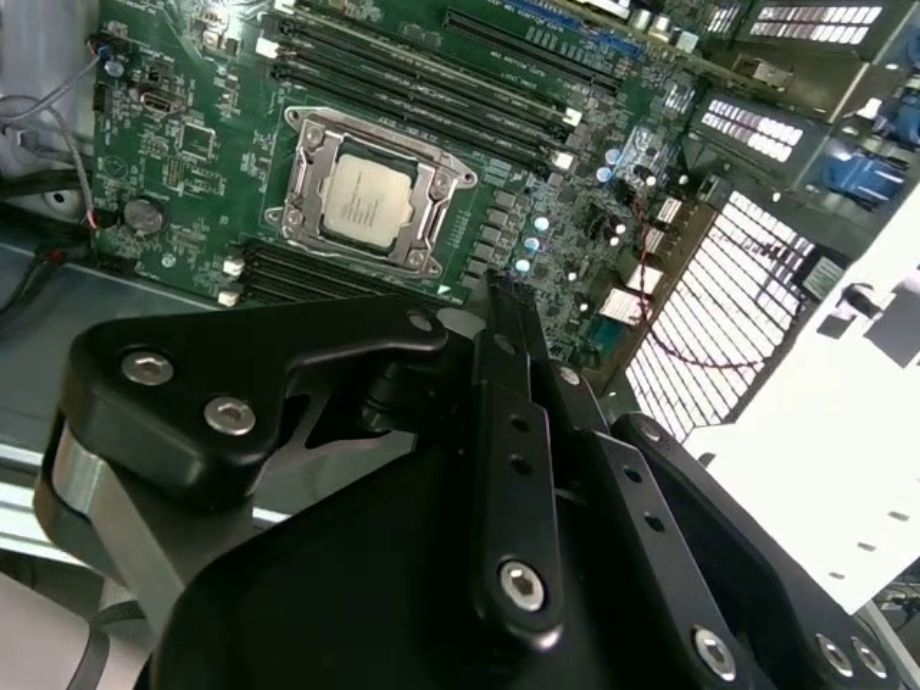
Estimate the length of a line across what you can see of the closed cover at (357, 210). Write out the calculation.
True size ~ 7.3 cm
Endpoints: (341, 256), (387, 128)
Size in the image = sqrt((387 - 341)**2 + (256 - 128)**2) = 136 px
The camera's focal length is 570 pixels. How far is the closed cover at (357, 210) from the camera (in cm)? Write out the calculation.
Depth = focal length * true size / size in the image = 570 * 7.3 / 136 = 30.6 cm
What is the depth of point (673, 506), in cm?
10.7
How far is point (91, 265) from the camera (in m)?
0.325
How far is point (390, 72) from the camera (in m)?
0.274
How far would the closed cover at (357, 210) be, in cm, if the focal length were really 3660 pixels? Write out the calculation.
Depth = focal length * true size / size in the image = 3660 * 7.3 / 136 = 196.5 cm
